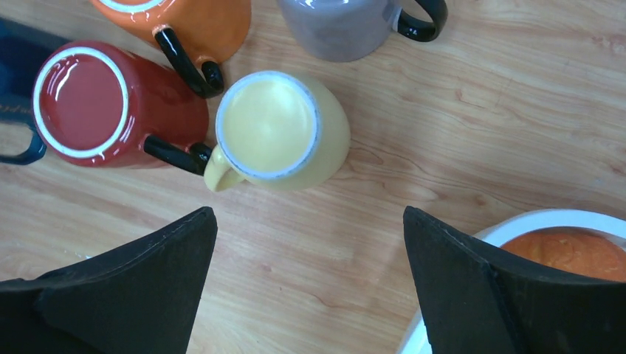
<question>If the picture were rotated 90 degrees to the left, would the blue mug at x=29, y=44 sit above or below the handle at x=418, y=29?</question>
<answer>below</answer>
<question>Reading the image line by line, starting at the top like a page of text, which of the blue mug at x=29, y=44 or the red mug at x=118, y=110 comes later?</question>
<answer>the red mug</answer>
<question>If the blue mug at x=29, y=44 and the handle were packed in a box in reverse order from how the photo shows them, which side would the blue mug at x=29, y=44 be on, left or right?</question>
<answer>right</answer>
